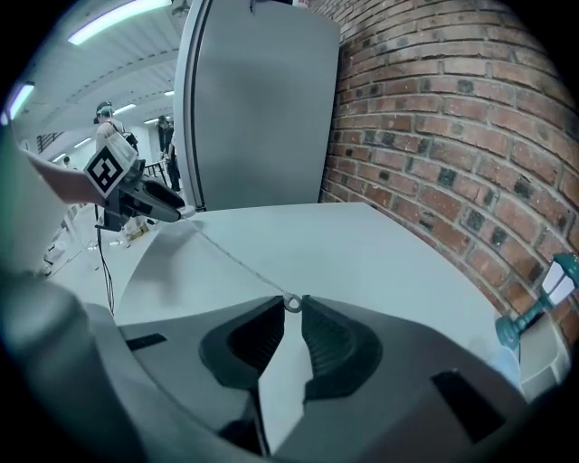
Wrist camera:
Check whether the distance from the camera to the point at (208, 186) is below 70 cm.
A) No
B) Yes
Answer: B)
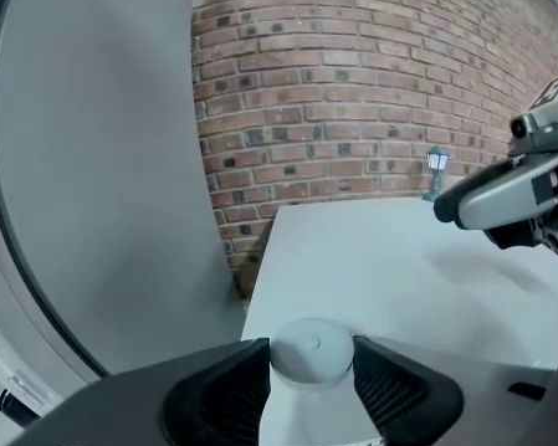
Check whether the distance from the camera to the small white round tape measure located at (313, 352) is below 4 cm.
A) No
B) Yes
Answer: A)
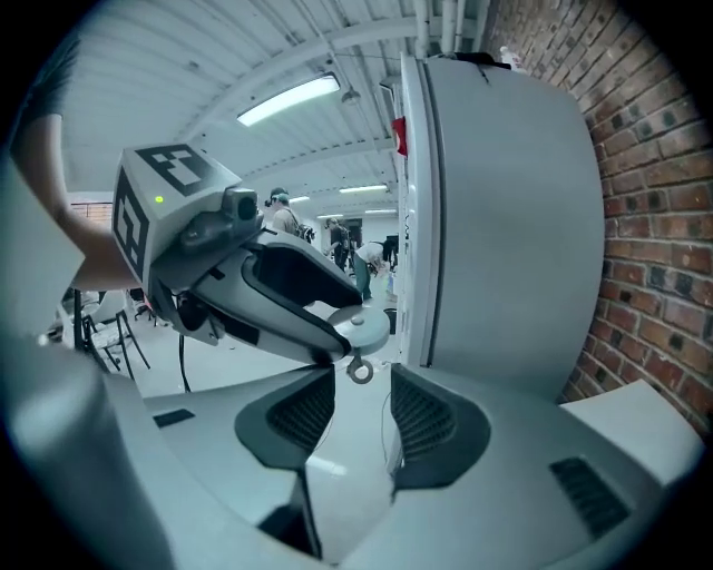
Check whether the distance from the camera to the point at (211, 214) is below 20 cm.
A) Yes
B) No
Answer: A)
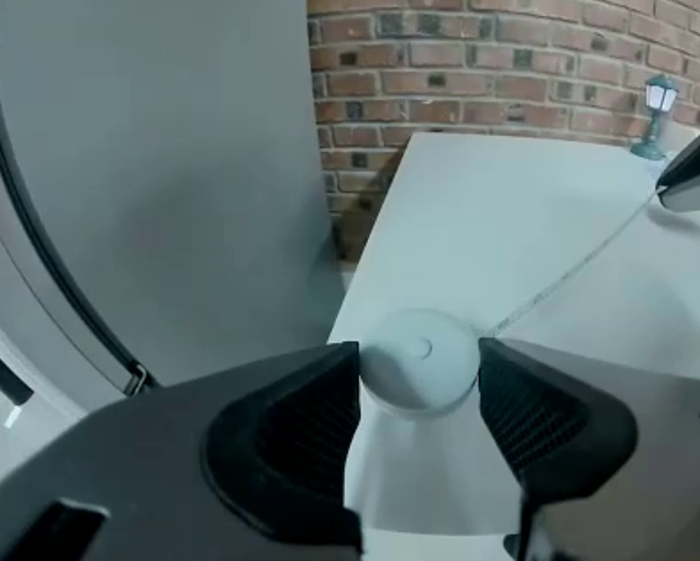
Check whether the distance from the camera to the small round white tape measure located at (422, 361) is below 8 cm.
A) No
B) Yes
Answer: A)
